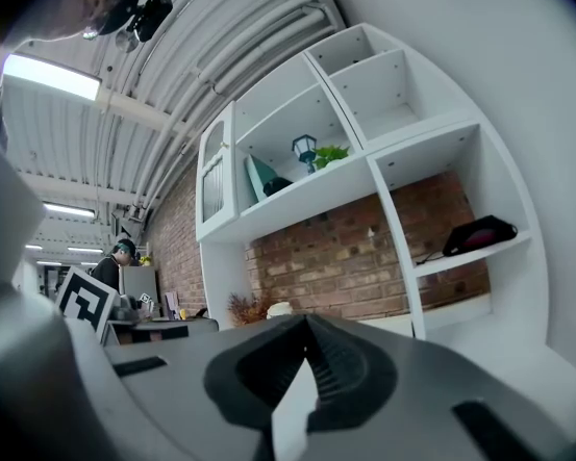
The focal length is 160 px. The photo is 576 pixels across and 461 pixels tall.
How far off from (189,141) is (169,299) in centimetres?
179.1

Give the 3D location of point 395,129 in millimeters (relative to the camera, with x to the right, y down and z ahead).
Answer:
(388, -381, 447)

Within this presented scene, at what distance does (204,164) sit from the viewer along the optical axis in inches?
27.89

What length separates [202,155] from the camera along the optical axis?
0.73 metres

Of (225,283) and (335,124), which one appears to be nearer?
(335,124)

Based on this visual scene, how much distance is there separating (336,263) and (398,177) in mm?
388

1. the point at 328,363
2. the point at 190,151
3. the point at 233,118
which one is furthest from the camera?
the point at 190,151

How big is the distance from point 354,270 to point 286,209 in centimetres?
34.4

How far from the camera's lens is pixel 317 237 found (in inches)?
26.21

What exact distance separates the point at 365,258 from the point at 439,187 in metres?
0.39

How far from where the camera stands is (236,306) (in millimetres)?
642

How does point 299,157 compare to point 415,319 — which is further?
point 299,157

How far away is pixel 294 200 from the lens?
450 millimetres

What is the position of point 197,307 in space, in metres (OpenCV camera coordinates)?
(-0.819, 0.677, 1.237)

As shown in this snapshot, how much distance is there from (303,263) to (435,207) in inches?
22.61

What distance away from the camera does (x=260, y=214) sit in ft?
1.67

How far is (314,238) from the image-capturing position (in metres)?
0.67

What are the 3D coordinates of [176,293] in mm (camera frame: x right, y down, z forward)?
(-1300, 720, 1571)

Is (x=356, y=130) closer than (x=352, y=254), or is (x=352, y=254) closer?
(x=356, y=130)

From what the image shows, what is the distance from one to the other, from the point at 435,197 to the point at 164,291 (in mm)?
2940

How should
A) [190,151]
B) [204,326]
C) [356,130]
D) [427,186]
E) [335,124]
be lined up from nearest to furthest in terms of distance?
[204,326] → [356,130] → [427,186] → [335,124] → [190,151]

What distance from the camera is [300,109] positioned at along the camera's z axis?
1.533 feet

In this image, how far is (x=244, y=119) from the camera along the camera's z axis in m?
0.68
